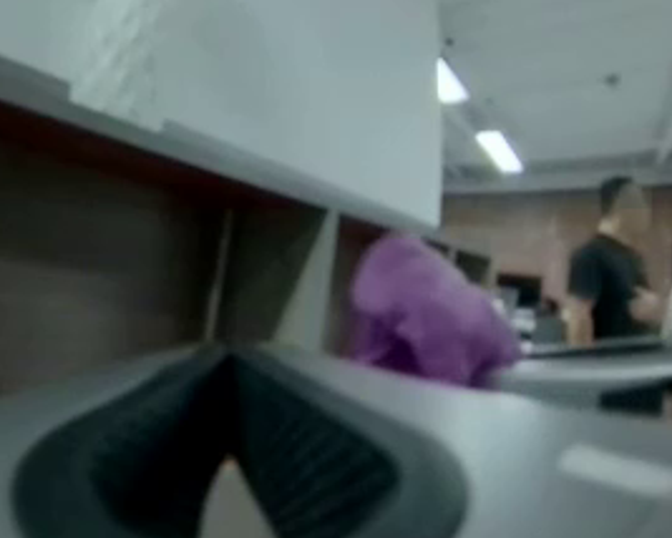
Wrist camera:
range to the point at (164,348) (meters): 0.361
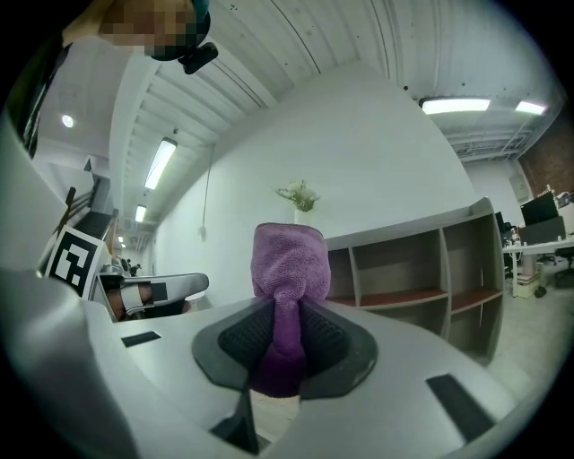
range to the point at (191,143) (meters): 1.395
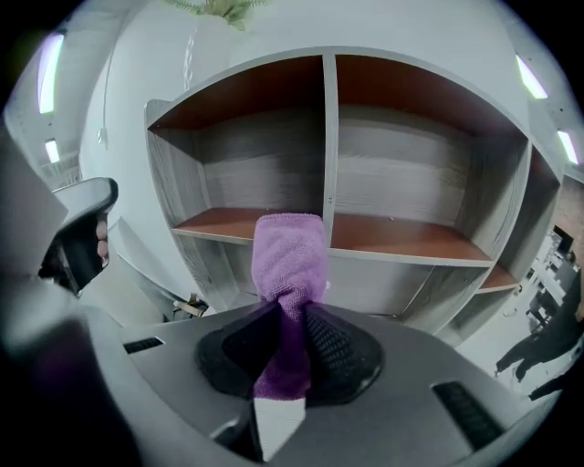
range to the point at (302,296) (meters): 0.105
